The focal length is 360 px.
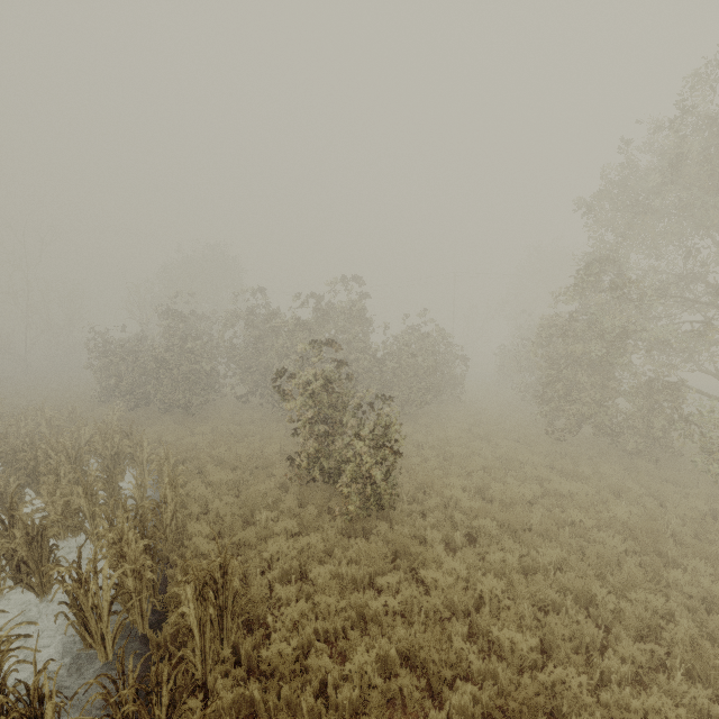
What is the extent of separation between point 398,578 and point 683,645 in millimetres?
4384

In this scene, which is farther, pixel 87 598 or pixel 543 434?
pixel 543 434

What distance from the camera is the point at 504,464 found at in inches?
487

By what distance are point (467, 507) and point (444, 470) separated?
8.14 ft

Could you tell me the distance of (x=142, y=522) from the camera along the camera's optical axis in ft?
23.8

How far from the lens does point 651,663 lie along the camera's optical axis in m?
5.34

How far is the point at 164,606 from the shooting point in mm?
6336

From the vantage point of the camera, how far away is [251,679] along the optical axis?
4727 mm

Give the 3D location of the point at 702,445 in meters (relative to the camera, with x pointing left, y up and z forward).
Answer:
(-10.03, -2.51, 10.51)

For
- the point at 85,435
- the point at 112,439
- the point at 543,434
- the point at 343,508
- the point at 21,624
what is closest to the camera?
the point at 21,624

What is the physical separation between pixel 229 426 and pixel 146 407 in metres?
7.01

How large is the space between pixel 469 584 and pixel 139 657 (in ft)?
18.1

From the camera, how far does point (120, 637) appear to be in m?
5.95

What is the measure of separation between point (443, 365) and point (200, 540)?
16962mm

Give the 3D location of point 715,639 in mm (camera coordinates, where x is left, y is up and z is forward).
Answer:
(-5533, -4361, 5594)

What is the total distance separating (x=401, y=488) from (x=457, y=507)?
167 centimetres

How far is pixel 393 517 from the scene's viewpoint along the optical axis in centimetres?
900

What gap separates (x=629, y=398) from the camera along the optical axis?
1292 cm

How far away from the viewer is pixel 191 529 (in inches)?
315

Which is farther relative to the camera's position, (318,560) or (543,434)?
(543,434)

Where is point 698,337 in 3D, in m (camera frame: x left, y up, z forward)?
(-10.63, 0.69, 11.28)

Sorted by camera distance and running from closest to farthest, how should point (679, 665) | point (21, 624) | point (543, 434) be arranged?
point (21, 624) < point (679, 665) < point (543, 434)

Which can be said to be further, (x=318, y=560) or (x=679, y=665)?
(x=318, y=560)
